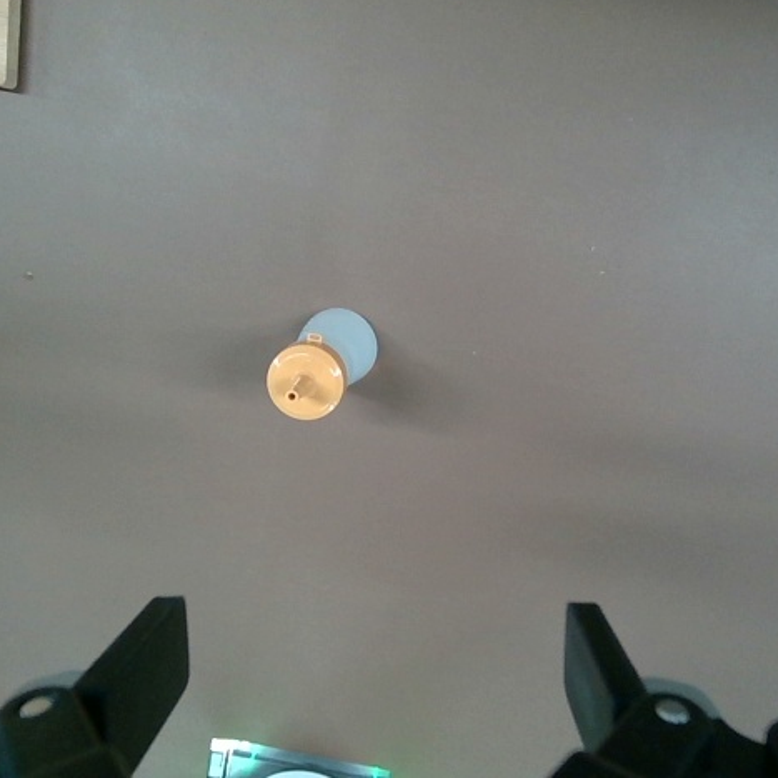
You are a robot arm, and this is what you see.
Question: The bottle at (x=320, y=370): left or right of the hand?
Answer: left

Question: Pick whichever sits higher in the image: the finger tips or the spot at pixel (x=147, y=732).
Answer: the finger tips

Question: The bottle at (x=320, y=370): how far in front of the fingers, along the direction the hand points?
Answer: ~27.9 cm

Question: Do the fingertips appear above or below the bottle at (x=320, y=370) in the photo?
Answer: below

